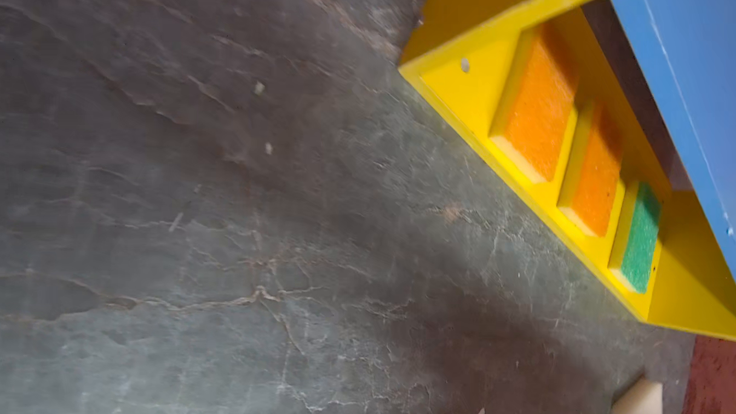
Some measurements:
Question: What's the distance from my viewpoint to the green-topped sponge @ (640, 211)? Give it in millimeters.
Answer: 446

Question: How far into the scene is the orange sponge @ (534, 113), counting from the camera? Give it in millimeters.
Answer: 299

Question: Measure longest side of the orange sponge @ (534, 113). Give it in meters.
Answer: 0.114

